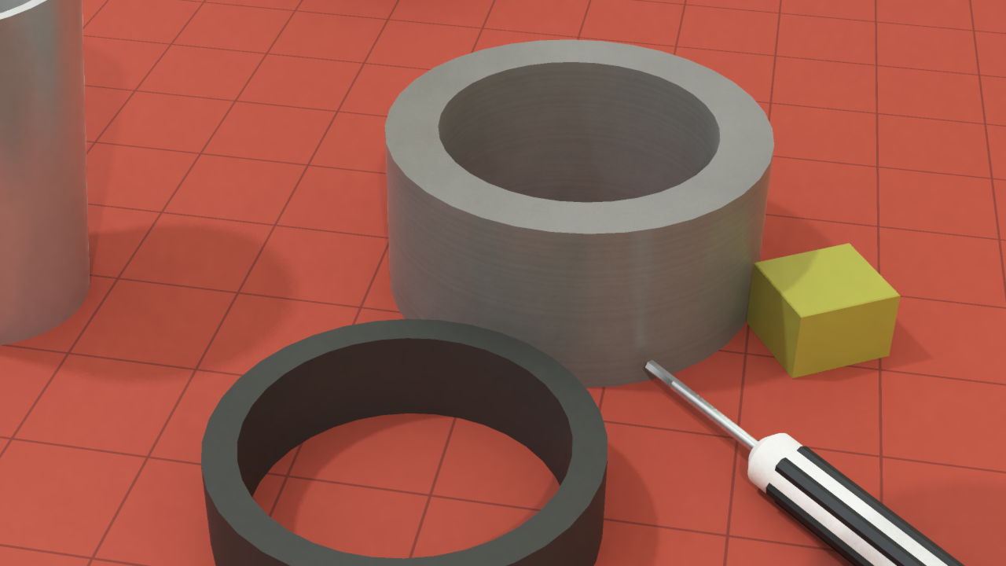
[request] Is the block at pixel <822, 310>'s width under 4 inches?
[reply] Yes.
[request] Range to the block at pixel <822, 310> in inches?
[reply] 16.4 inches.
